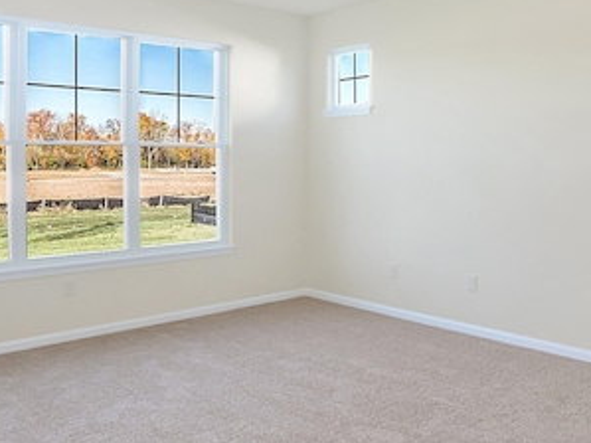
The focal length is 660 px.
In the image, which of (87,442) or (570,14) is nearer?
(87,442)

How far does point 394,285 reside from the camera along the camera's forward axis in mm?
5416

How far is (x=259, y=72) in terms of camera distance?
5.80m

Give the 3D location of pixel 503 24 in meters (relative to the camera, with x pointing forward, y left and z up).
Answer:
(4.41, -1.46, 1.38)

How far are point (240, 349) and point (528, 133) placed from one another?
8.01 feet

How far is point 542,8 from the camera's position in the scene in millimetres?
4153

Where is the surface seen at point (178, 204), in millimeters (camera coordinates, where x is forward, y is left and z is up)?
(5545, 937, 149)

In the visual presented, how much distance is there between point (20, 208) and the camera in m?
4.81

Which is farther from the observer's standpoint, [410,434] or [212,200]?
[212,200]

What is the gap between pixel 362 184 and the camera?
221 inches

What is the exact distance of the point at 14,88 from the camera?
15.4 feet

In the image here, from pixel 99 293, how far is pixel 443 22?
3.27 m

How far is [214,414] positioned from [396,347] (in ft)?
5.01

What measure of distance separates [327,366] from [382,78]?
8.05 ft

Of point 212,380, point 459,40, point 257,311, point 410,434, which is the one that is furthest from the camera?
point 257,311

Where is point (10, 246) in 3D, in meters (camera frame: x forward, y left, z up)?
(4.77, 1.92, -0.15)

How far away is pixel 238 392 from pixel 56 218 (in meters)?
2.10

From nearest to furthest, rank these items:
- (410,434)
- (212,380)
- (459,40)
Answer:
(410,434) < (212,380) < (459,40)

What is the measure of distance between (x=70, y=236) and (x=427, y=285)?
270cm

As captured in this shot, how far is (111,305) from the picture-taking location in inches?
204

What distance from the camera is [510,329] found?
4.52 metres

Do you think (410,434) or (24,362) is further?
(24,362)

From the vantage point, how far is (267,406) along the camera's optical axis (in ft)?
11.6
